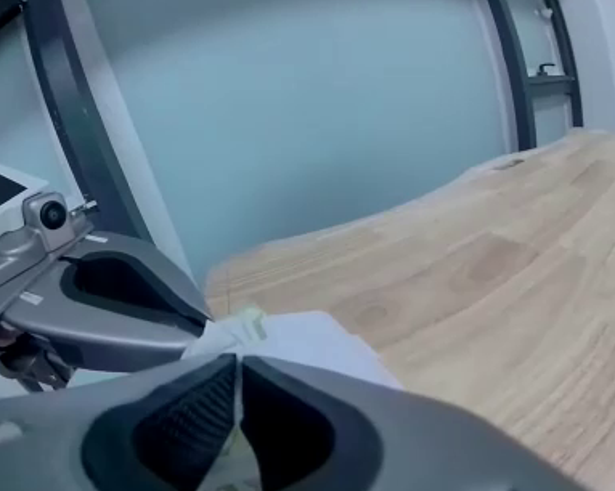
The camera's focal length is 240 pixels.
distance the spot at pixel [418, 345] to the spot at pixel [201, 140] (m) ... 0.719
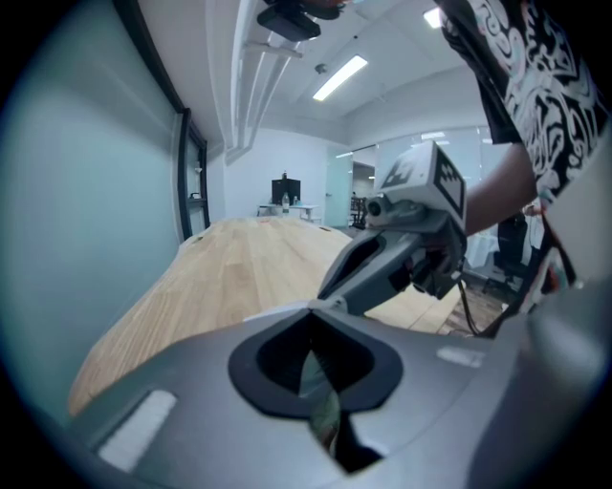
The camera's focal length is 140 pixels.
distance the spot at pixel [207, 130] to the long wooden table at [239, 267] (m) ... 2.118
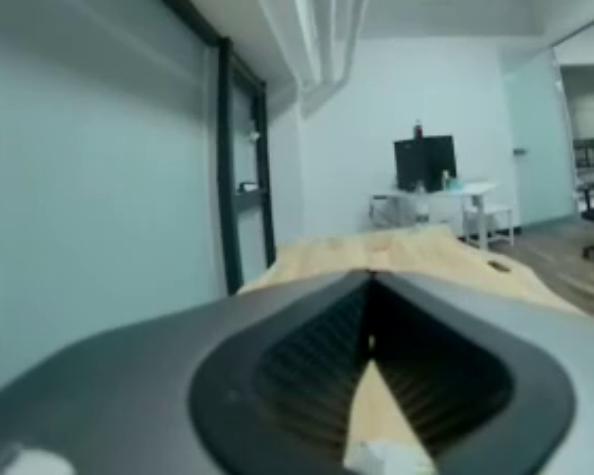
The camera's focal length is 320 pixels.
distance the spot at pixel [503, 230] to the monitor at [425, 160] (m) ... 1.748
